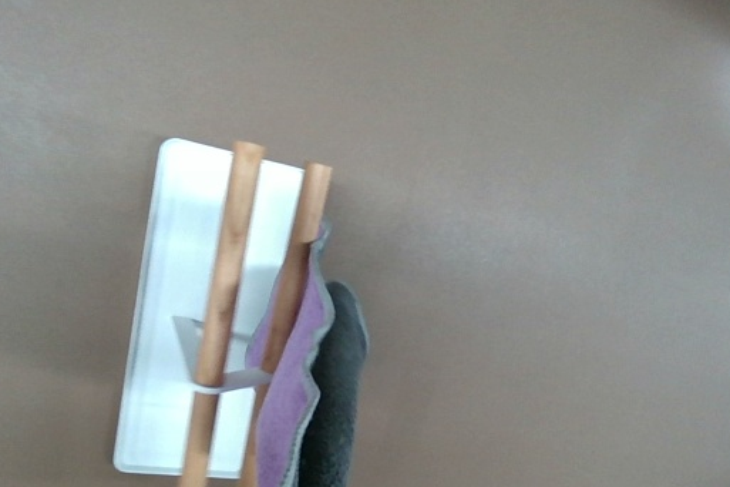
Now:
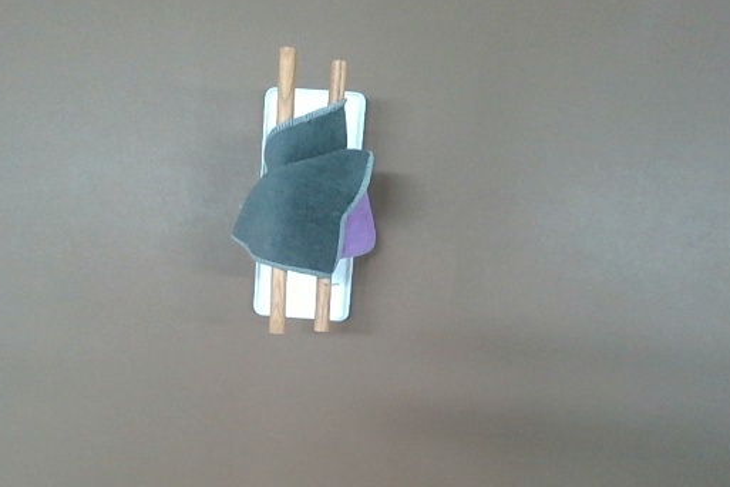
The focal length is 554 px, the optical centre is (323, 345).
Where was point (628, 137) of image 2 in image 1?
[596, 275]
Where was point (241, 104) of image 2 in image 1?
[114, 151]
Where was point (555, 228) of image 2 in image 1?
[508, 370]
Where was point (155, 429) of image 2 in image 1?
out of view
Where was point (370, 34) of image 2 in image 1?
[331, 84]
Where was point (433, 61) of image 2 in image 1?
[409, 143]
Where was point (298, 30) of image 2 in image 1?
[223, 49]
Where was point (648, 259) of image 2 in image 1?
[586, 407]
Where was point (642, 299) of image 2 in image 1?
[572, 447]
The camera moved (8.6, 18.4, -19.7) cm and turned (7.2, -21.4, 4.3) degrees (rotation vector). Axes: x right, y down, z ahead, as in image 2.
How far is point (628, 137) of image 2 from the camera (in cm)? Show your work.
Same point in image 1: (596, 275)
Lens distortion: small
Corrected for the turn = (596, 275) rotated by (-7.2, 21.4, -4.3) degrees = (917, 299)
Disparity in x = 917 - 628 = 289 px
Pixels from centre = 917 - 323 = 594 px
Depth = (focal length × move right - pixels from centre × move ahead) / disparity = (554 × 8.6 - 594 × (-19.7)) / 289 = (4764.4 - (-11701.8)) / 289 = 16466.2 / 289 = 57.0 cm
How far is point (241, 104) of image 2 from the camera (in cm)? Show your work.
Same point in image 1: (114, 151)
Lens distortion: small
Corrected for the turn = (114, 151) rotated by (-7.2, 21.4, -4.3) degrees = (323, 244)
Disparity in y = 244 - 104 = 140 px
Pixels from centre = 244 - 345 = -101 px
Depth = (focal length × move down - pixels from centre × move ahead) / disparity = (554 × 18.4 - (-101) × (-19.7)) / 140 = (10193.6 - 1989.7) / 140 = 8203.9 / 140 = 58.6 cm
